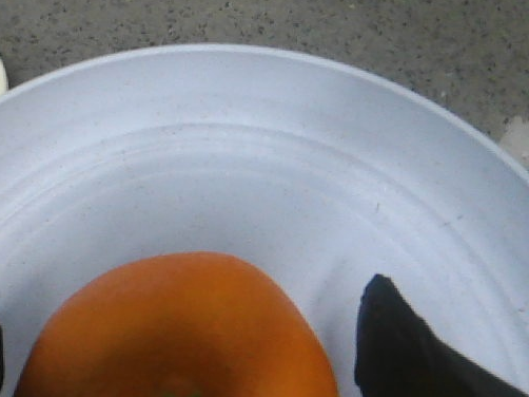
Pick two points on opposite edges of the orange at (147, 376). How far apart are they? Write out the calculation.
True size ≈ 6.4 cm
Edges: (21, 376), (333, 376)
Size in pixels = 333 − 21 = 312 px
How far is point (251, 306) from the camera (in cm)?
10.7
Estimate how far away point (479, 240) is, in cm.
15.9
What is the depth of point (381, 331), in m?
0.095
